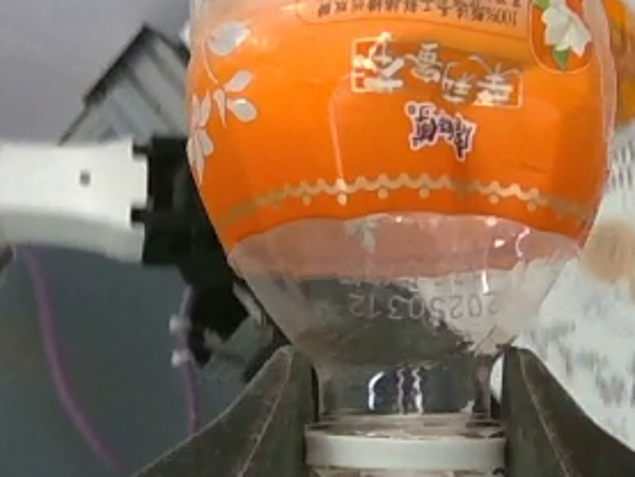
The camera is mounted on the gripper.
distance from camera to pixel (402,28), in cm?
11.8 centimetres
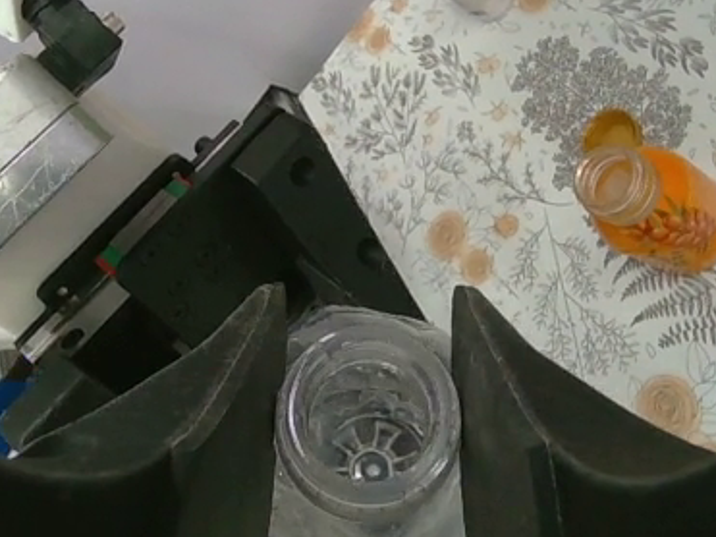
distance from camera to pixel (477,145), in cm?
59.7 centimetres
